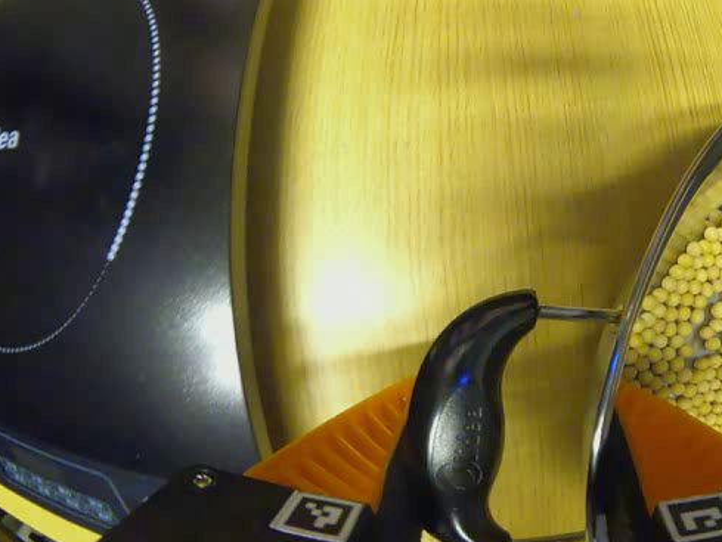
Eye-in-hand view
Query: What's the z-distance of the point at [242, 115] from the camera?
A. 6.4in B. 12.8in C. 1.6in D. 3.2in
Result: A.
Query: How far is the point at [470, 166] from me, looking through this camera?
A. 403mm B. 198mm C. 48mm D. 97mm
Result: B.
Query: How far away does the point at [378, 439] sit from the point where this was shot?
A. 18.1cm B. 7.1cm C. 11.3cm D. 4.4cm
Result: C.
